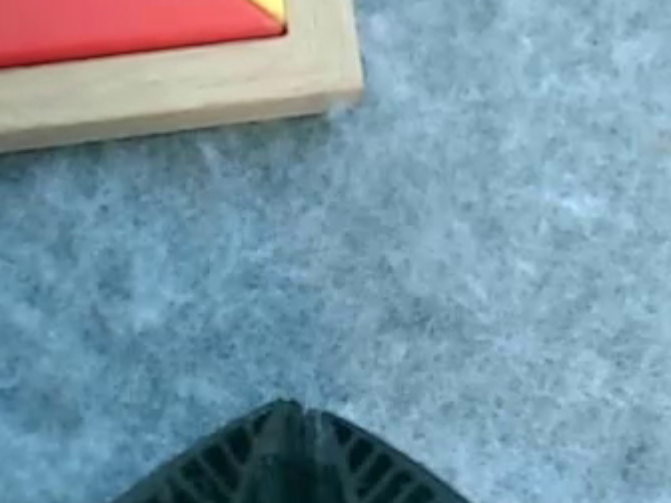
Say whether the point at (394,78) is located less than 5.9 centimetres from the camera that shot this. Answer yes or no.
No
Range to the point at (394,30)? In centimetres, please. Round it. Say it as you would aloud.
Fourteen centimetres
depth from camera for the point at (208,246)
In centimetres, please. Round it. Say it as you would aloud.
Thirteen centimetres
